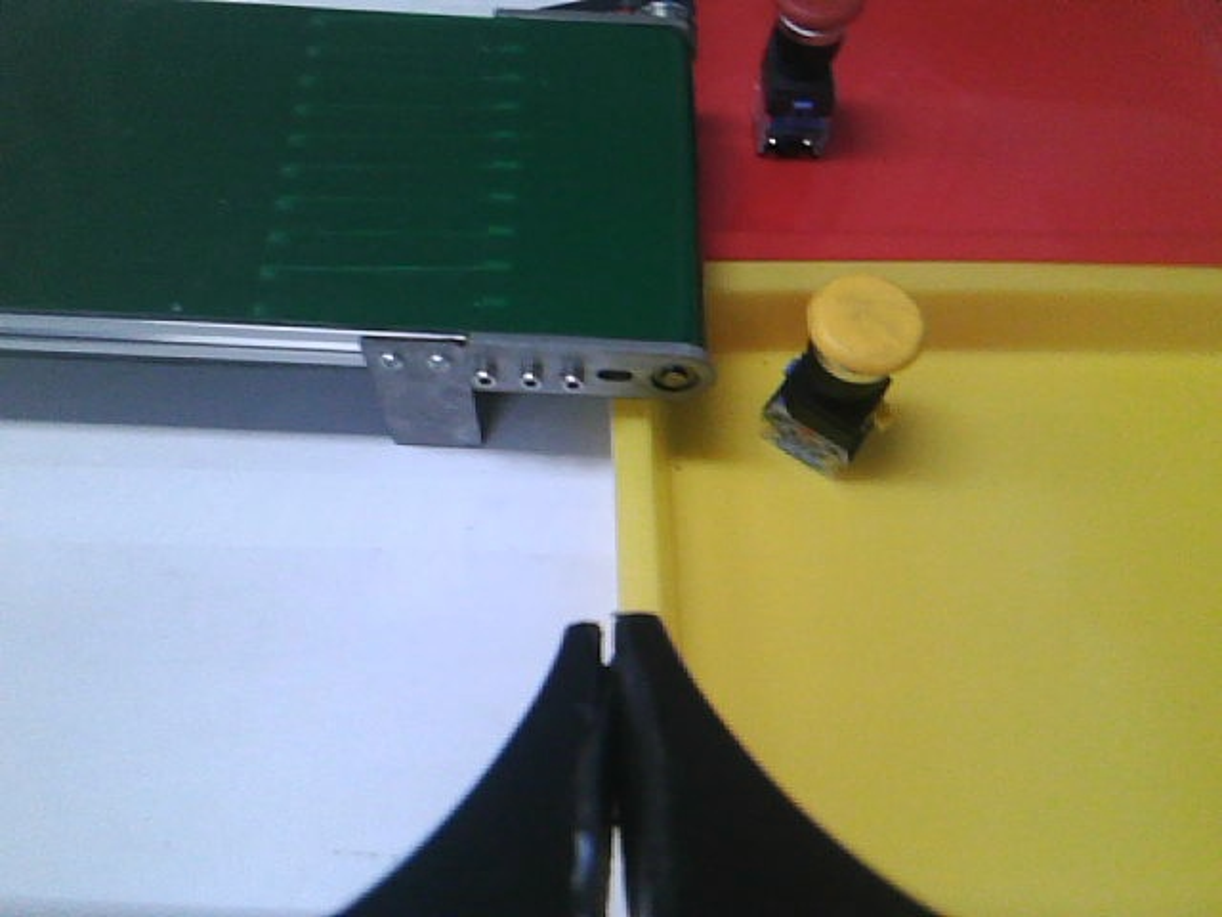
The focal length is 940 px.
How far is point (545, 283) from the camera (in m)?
0.311
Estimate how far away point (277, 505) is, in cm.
34.5
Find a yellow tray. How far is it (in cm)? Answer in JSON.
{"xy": [957, 639], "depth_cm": 32.9}
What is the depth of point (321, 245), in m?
0.314
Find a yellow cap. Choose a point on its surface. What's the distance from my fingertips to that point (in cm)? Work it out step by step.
Where the fingertips would meet: pixel (629, 694), depth ≈ 11.7 cm
Yellow cap: pixel (867, 329), depth ≈ 29.7 cm
Ahead = object depth - fingertip depth = 29.7 - 11.7 = 18.0 cm
Right of the fingertips ≈ 8.0 cm
Down from the fingertips ≈ -6.6 cm
Distance = √(ahead² + right² + down²) = √(18.0² + 8.0² + (-6.6)²) = 20.8 cm
